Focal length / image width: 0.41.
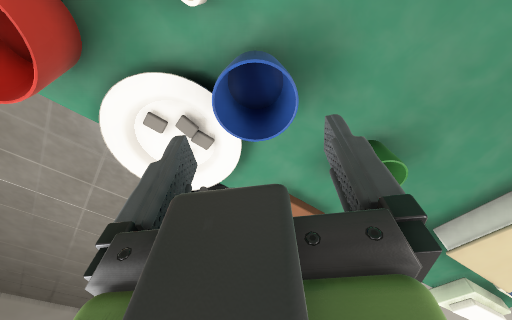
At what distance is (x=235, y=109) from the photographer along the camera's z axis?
0.894ft

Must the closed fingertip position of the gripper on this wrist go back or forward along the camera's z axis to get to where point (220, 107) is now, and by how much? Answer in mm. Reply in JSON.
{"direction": "forward", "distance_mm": 82}

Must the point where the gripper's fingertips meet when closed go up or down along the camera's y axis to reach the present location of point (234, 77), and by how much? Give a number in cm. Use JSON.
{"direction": "up", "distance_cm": 8.7}

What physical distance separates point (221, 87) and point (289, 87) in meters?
0.074

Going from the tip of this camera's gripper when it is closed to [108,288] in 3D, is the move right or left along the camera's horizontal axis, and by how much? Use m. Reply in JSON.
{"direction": "left", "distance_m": 0.043}

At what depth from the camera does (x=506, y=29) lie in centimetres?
23.7

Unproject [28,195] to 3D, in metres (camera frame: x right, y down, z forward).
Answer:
(-1.589, 0.248, 1.540)

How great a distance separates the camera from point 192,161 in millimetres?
161

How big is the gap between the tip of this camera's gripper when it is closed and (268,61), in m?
0.083

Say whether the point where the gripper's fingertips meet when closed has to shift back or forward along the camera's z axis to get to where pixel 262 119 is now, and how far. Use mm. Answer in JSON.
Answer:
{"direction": "forward", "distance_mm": 114}

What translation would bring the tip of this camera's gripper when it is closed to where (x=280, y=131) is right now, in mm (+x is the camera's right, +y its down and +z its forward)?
(26, -18, 80)

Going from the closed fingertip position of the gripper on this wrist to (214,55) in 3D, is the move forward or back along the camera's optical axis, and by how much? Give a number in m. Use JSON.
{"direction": "forward", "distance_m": 0.096}

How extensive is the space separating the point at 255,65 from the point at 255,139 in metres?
0.088

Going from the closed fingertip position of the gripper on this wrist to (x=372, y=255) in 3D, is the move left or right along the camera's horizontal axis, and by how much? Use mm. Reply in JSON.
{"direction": "right", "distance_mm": 31}

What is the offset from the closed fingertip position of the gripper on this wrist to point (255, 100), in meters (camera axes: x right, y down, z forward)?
(-0.001, -0.064, 0.126)

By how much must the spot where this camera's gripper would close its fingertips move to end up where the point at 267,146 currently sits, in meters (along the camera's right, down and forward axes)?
(0.017, -0.008, 0.175)

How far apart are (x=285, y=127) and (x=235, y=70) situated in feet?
0.309

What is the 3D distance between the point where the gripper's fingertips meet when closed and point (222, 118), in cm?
9.4

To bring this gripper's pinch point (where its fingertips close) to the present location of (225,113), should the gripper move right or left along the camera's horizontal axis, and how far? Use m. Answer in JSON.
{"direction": "left", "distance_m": 0.034}

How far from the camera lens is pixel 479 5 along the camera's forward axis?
0.224m
